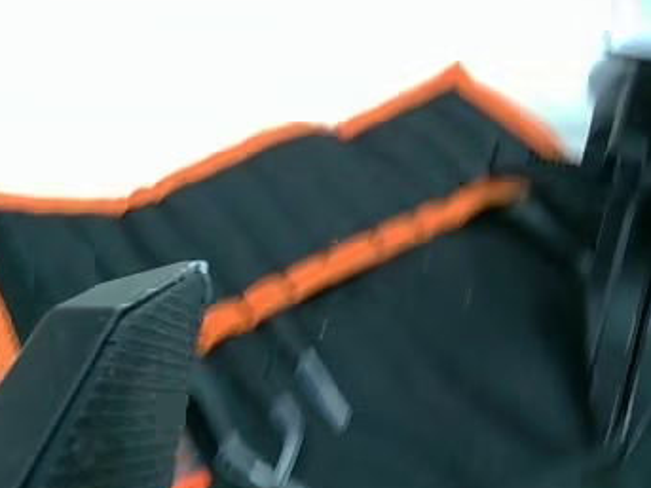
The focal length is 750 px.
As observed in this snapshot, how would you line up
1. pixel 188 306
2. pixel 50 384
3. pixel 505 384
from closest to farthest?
pixel 50 384
pixel 188 306
pixel 505 384

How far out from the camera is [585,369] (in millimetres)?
197

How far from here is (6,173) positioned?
0.267 meters

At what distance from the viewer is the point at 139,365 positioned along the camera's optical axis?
3.13 inches

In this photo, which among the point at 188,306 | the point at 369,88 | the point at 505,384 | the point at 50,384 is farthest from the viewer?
the point at 369,88

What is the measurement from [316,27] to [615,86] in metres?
0.167

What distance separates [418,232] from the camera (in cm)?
23.5

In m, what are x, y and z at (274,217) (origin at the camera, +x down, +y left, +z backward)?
(-0.009, 0.016, -0.241)

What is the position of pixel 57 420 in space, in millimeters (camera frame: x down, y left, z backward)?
(15, 22, -65)

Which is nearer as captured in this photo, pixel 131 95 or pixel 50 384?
pixel 50 384

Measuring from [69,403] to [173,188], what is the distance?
19.0 cm

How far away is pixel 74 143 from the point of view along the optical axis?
280 mm

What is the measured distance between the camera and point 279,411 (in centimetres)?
19.1

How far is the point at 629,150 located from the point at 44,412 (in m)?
0.174

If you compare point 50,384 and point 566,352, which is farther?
point 566,352

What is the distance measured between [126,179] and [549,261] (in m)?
0.145

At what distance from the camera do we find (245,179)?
25.5cm

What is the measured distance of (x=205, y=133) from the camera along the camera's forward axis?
28.3 centimetres

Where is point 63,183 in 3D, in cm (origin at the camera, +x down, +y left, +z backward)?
(-2.1, 8.9, -26.3)

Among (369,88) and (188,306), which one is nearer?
(188,306)

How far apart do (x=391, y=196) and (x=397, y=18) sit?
13.3 cm

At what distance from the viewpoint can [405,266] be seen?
22.7 centimetres
